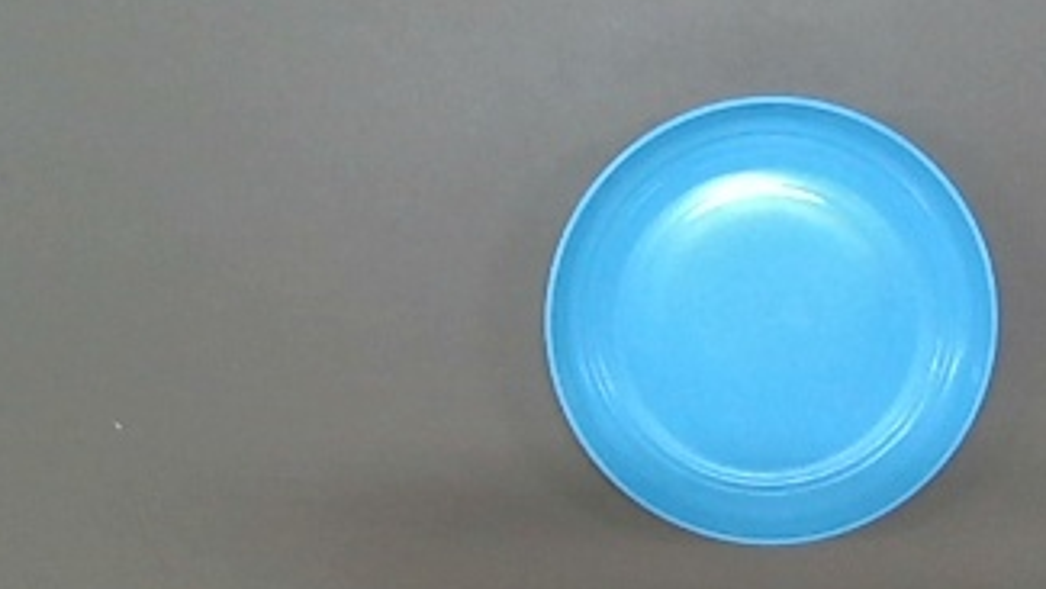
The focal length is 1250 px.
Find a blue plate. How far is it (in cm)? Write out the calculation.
Pixel: (770, 297)
Edge pixels: (548, 320), (996, 320)
Apparent size = 996 − 548 = 448 px
Actual size ≈ 19.6 cm
Depth = focal length × actual size / apparent size = 1250 × 19.6 / 448 = 54.7 cm
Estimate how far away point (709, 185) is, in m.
0.56
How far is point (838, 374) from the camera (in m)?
0.56
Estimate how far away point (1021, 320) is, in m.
0.57
